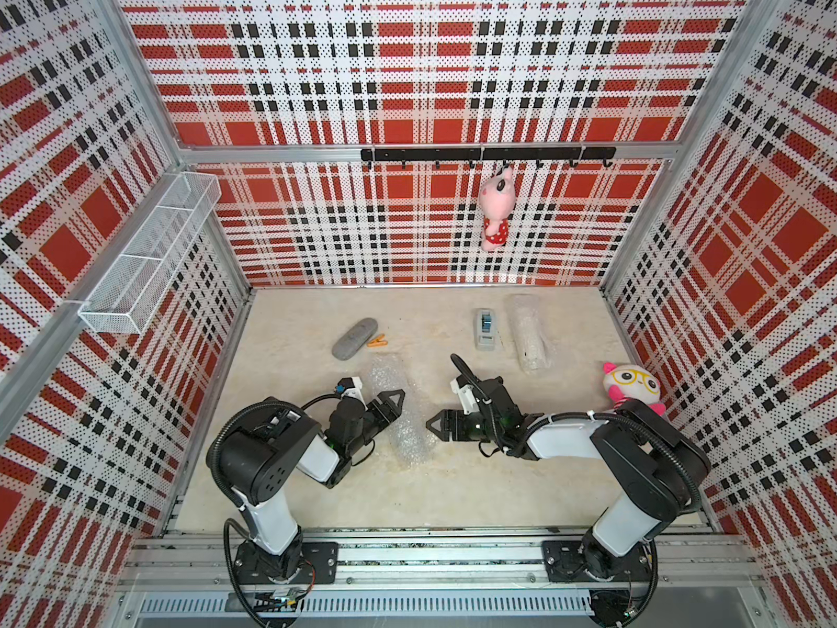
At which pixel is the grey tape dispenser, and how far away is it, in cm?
(485, 320), 108.1 cm
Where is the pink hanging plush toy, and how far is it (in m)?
(495, 200), 0.924 m
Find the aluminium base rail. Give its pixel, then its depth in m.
(189, 567), 0.758 m
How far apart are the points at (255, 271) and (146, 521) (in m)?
0.718
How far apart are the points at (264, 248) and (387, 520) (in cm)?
83.5
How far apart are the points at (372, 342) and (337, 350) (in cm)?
10.0
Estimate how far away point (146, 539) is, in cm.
81.4
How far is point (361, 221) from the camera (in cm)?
110.1
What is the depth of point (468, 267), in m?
1.261
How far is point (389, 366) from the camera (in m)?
0.945
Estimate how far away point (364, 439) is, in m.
0.811
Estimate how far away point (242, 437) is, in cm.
51.4
